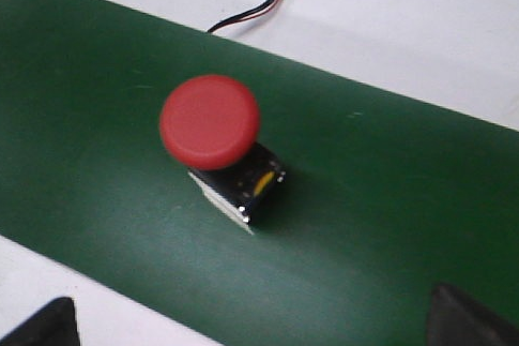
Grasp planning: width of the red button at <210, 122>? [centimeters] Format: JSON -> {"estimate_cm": 3.4}
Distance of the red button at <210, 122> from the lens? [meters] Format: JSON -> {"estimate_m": 0.175}
